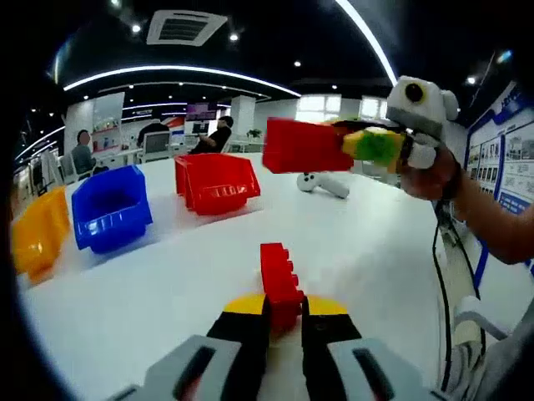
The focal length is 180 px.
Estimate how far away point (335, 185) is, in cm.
40.6
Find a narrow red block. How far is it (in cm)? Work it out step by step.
Pixel: (279, 280)
Endpoints: (263, 292), (297, 285)
Span in the image = √((297 − 263)² + (292 − 285)²) = 35 px
Real span ≈ 2.2 cm
Distance = focal length × real span ÷ span in the image = 180 × 2.2 ÷ 35 = 11.3 cm
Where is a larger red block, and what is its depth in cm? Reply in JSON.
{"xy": [304, 146], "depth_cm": 9.1}
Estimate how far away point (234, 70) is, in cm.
294.0
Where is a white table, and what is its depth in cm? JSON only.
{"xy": [167, 276], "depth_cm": 13.6}
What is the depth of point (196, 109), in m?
2.48
